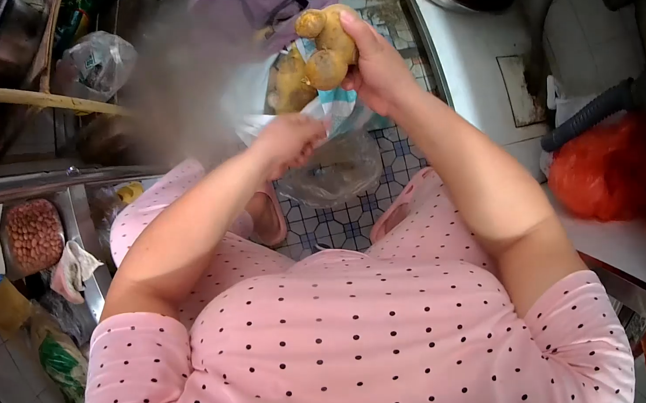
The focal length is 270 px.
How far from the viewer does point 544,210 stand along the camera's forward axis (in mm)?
204

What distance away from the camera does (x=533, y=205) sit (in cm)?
21.1

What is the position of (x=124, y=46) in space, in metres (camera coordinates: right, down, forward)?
(-0.459, -0.351, 0.418)

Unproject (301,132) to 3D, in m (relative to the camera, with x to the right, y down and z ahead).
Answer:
(-0.028, -0.088, 0.339)

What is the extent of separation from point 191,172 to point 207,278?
208mm

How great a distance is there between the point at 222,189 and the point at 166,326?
0.156m

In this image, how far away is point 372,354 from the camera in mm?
151

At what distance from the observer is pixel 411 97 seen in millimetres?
248

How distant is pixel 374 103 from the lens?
0.936 ft

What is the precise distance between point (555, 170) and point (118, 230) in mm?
722

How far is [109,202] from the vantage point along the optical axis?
0.532 m

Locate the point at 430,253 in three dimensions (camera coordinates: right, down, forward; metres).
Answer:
(0.144, 0.071, 0.338)

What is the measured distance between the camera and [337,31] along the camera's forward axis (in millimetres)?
235

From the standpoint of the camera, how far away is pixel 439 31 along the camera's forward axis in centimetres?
54.7

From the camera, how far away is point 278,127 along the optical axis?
331 millimetres

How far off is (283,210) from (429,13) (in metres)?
0.670

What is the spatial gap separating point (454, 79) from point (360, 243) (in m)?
0.508
